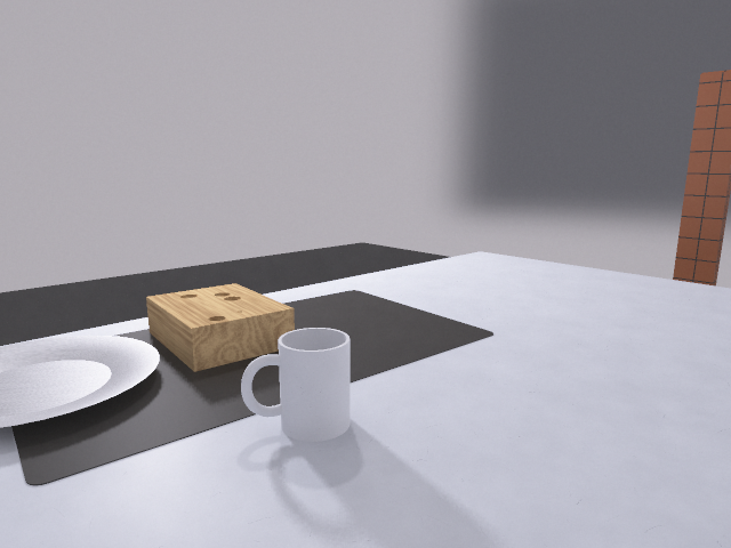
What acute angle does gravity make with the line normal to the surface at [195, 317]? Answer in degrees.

0

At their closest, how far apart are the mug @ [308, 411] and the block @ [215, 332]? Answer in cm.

16.3

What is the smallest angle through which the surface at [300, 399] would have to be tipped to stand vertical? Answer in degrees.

0

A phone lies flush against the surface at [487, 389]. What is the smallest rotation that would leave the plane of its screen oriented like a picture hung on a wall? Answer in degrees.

90

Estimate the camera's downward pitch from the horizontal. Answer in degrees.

12

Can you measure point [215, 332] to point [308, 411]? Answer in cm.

22.3

